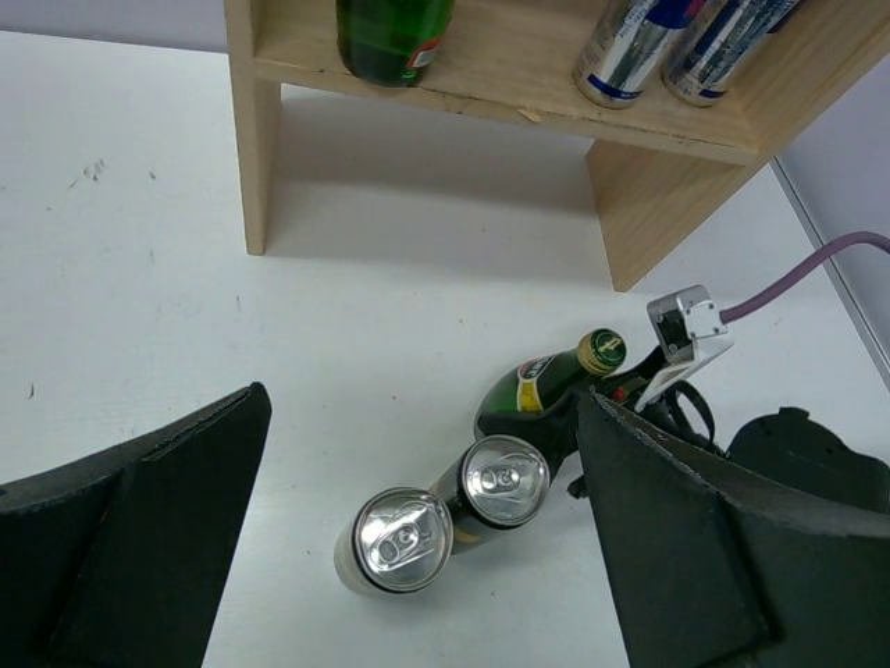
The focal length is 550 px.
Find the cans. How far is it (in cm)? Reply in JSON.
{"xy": [403, 540], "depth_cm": 29.7}
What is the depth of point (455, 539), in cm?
37.3
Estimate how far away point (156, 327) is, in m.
0.451
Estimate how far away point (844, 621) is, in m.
0.055
